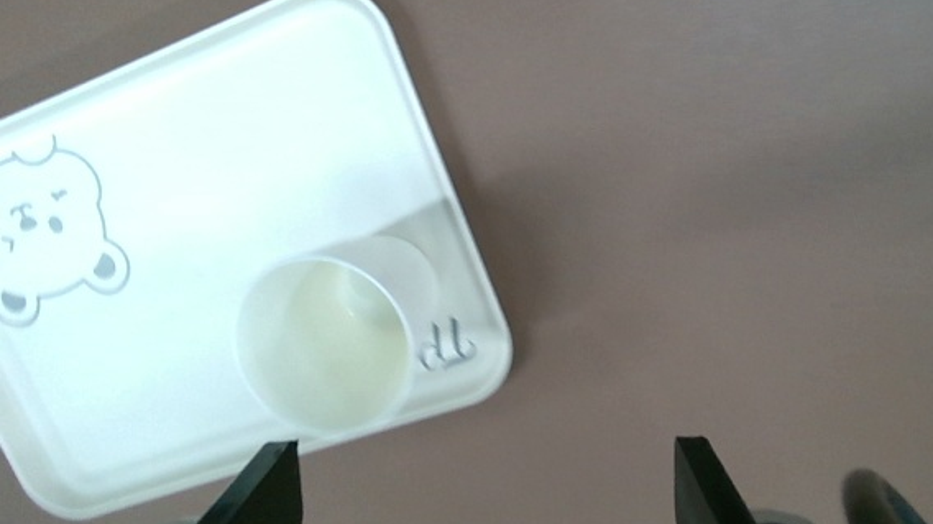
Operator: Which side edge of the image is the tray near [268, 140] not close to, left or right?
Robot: right
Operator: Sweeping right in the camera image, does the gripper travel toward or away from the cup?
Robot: away from
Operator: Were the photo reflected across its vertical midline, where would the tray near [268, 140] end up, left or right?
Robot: right
